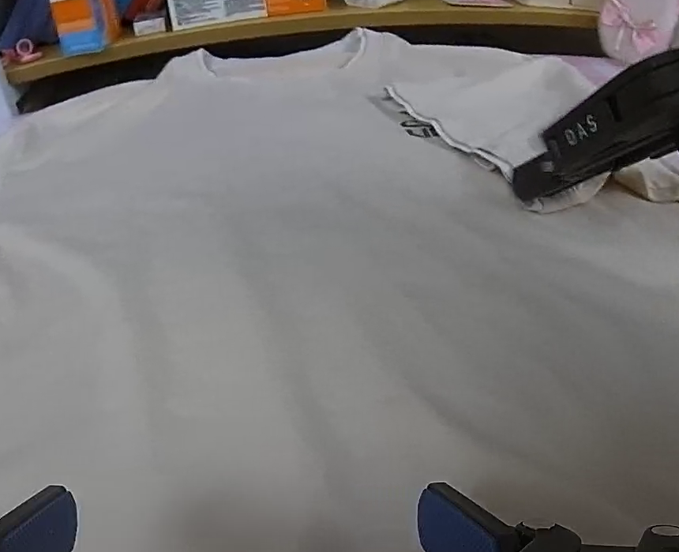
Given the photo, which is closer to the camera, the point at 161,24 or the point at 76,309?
the point at 76,309

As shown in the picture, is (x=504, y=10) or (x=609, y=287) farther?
(x=504, y=10)

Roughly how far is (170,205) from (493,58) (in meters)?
0.328

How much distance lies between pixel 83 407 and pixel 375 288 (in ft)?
0.443

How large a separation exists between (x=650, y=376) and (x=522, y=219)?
0.113 metres

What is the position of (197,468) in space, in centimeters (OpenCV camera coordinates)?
(-4.8, 6.7, 19.2)

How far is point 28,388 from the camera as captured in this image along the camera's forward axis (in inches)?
8.71

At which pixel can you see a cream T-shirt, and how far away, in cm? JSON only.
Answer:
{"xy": [216, 279], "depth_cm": 27.2}

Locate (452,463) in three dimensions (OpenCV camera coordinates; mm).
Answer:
(40, 63, 193)

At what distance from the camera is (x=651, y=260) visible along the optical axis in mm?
277

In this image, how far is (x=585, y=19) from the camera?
538 millimetres

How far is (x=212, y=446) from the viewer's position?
200mm

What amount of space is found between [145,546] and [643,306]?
23.3cm

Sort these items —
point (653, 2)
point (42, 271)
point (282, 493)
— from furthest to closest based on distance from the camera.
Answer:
point (653, 2) > point (42, 271) > point (282, 493)

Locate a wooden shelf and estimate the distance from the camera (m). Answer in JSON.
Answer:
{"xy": [325, 23], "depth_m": 0.514}

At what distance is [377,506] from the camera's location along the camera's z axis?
0.181 m

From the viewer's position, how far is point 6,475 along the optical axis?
187 mm

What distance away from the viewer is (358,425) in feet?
0.676

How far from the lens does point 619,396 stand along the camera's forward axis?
212 millimetres
